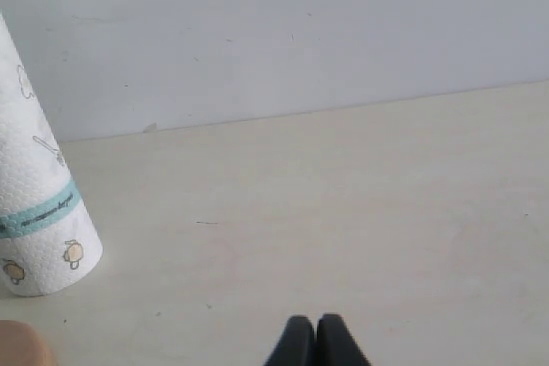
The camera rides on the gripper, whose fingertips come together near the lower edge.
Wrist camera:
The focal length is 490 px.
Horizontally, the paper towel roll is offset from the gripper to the left.
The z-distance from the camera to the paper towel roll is 40 cm.
